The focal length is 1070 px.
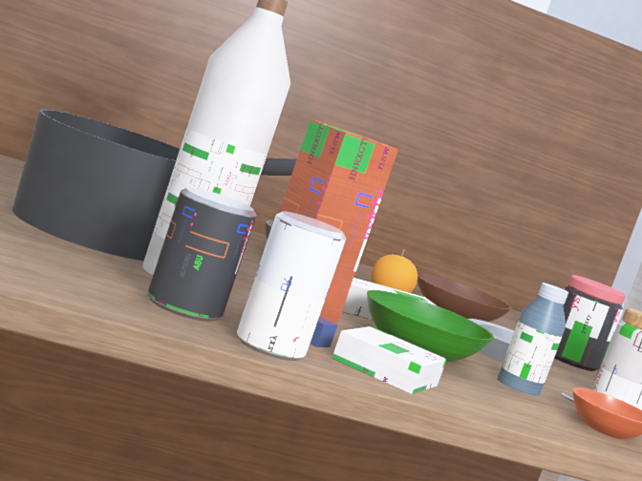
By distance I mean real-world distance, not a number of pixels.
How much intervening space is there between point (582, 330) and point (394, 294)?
320mm

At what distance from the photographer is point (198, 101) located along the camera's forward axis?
1103 mm

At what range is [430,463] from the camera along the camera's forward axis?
1.856 meters

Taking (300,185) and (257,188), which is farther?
(257,188)

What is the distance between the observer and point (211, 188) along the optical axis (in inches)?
42.94

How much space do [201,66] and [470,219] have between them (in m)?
0.510

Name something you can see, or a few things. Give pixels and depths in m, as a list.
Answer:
- bottle (231,117): 1.081 m
- can (201,255): 0.971 m
- jar (588,323): 1.412 m
- box (389,359): 0.990 m

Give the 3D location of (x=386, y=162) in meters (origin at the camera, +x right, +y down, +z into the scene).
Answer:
(0.065, -0.077, 1.063)

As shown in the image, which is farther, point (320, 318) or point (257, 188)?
point (257, 188)

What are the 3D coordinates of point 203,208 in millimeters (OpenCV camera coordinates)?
(-106, -29, 967)

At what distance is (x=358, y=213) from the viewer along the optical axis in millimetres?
1062

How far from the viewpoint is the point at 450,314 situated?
124.5 cm

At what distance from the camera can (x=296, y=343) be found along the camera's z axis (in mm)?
948

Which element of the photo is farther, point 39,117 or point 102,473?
point 102,473

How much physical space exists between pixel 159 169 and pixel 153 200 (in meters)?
0.035

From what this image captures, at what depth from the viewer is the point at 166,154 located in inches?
51.53

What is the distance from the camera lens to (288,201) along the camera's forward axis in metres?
1.076

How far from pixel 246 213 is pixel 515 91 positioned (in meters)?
0.891
